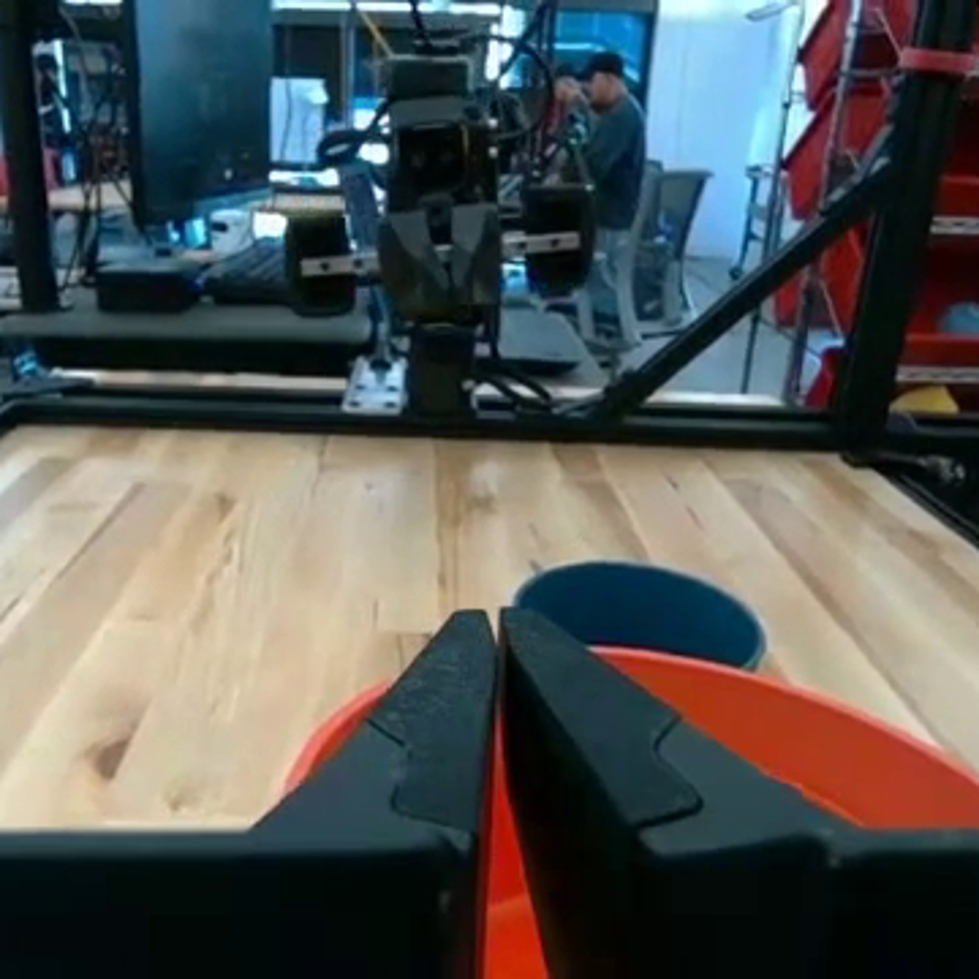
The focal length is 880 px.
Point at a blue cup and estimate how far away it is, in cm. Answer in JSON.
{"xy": [632, 607], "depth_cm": 31.7}
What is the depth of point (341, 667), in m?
0.431
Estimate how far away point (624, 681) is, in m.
0.083
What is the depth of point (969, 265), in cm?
223.2
